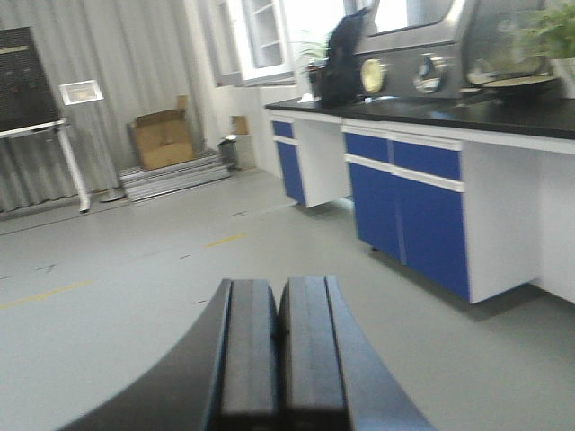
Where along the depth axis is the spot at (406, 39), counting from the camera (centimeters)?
178.7 centimeters.
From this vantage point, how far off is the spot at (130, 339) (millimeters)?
1885 millimeters.
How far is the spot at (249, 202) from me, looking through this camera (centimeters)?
351.2 centimeters.
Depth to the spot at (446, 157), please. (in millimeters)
1520 millimeters.
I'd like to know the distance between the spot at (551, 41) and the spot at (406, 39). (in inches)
20.7 inches.
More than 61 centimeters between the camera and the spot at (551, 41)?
Yes.
